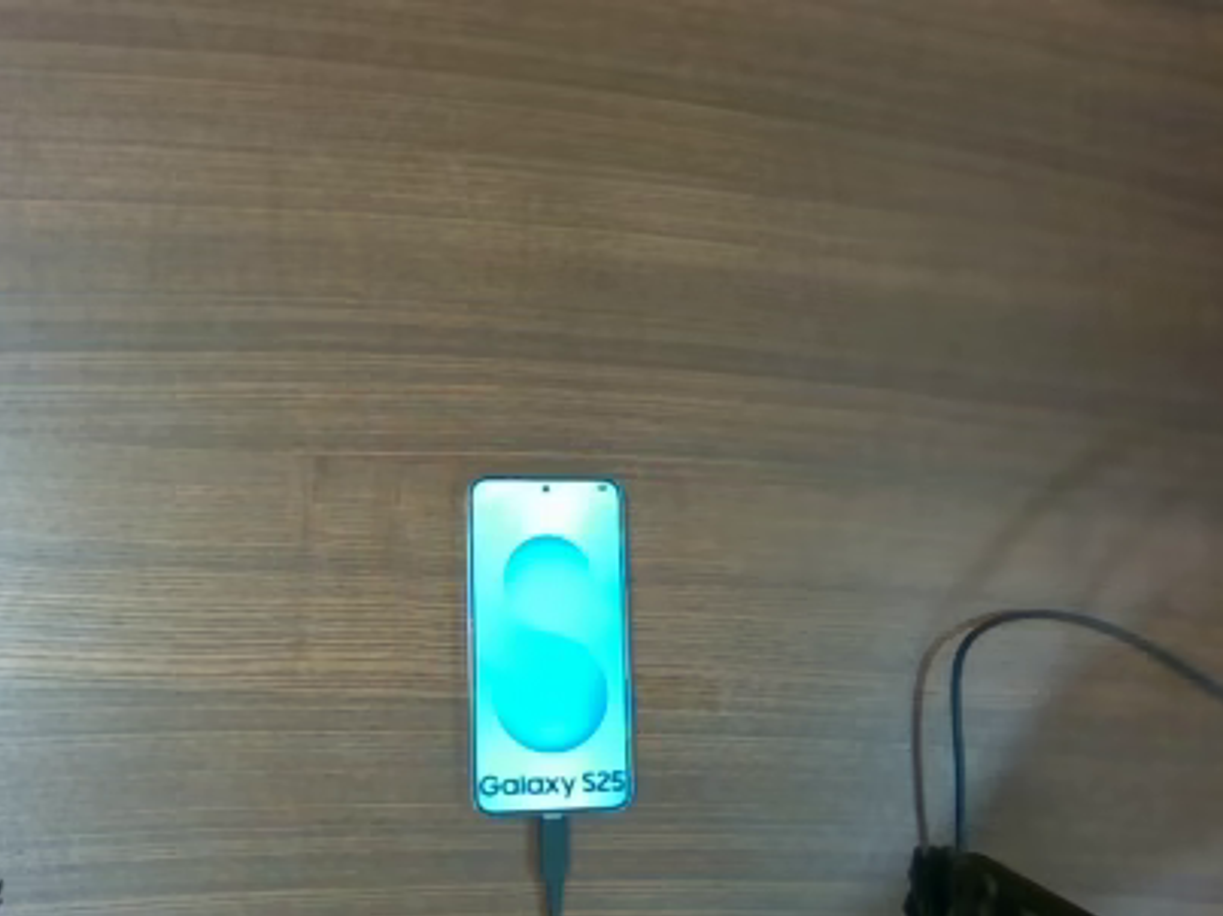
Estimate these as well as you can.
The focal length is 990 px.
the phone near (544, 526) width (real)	6.9 centimetres
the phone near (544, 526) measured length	14.4 centimetres
